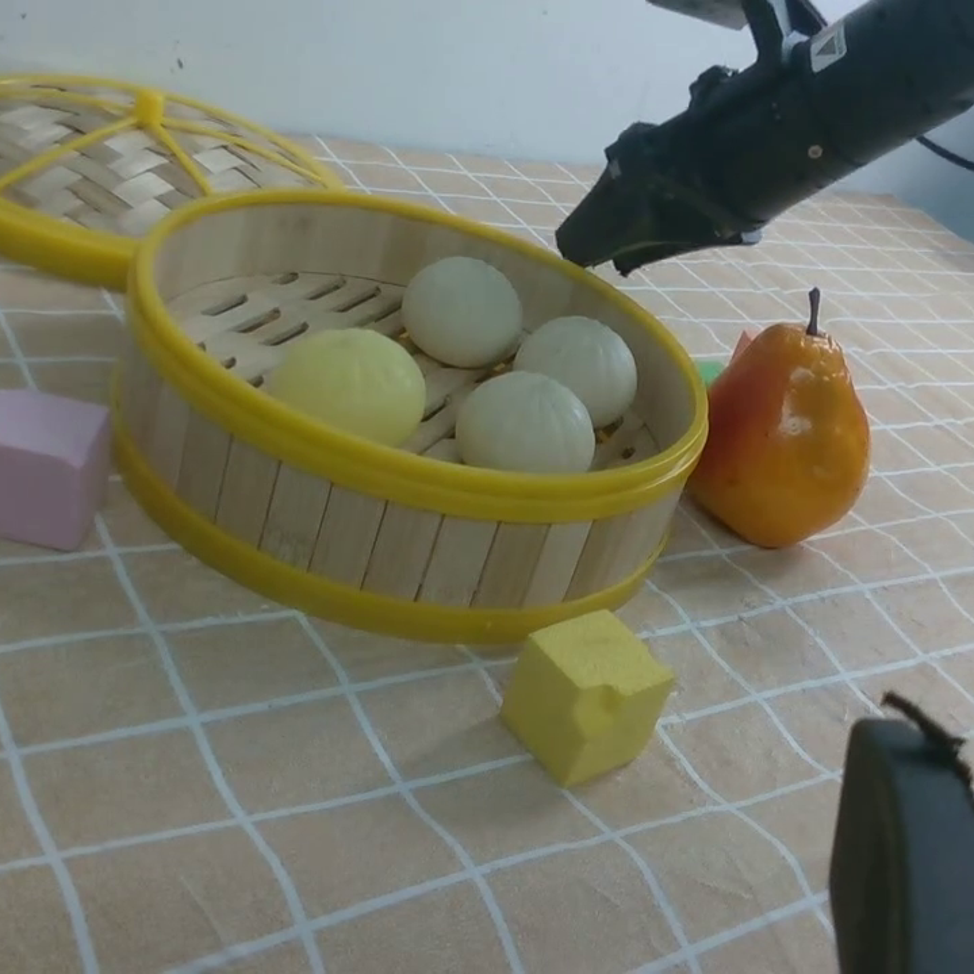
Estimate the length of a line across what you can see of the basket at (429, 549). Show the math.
True span ~ 19.5 cm
Edges: (132, 334), (675, 509)
Span in pixels = sqrt((675 - 132)**2 + (509 - 334)**2) = 571 px
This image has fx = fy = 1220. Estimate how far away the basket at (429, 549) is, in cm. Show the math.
Distance from the camera = focal length * true span / span in pixels = 1220 * 19.5 / 571 = 41.7 cm
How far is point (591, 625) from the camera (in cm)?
38.1
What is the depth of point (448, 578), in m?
0.393
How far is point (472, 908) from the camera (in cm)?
31.7
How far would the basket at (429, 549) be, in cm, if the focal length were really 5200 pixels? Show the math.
Distance from the camera = focal length * true span / span in pixels = 5200 * 19.5 / 571 = 177.6 cm
